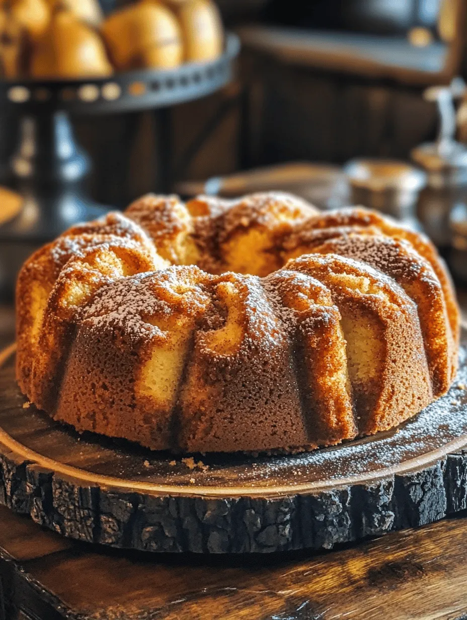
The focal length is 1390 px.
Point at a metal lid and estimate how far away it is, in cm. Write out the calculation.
Position in the image: (384, 175)
Edges: (343, 170), (425, 179)
Apparent span = √((425 - 343)² + (179 - 170)²) = 82 px
Physical span ≈ 8.0 cm
Distance = focal length · physical span / apparent span = 1390 · 8.0 / 82 = 135.6 cm
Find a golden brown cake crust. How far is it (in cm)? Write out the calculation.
Position in the image: (237, 325)
Edges: (20, 325), (457, 322)
Apparent span = √((457 - 20)² + (325 - 322)²) = 437 px
Physical span ≈ 27.7 cm
Distance = focal length · physical span / apparent span = 1390 · 27.7 / 437 = 88.1 cm
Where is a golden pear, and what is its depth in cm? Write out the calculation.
Position in the image: (69, 51)
Edges: (34, 48), (106, 54)
Apparent span = √((106 - 34)² + (54 - 48)²) = 72 px
Physical span ≈ 6.6 cm
Distance = focal length · physical span / apparent span = 1390 · 6.6 / 72 = 127.4 cm
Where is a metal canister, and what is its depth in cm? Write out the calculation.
Position in the image: (386, 186)
Edges: (343, 168), (416, 200)
Apparent span = √((416 - 343)² + (200 - 168)²) = 80 px
Physical span ≈ 7.6 cm
Distance = focal length · physical span / apparent span = 1390 · 7.6 / 80 = 132.1 cm
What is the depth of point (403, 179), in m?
1.322
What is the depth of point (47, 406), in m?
0.900
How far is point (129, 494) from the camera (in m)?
0.833
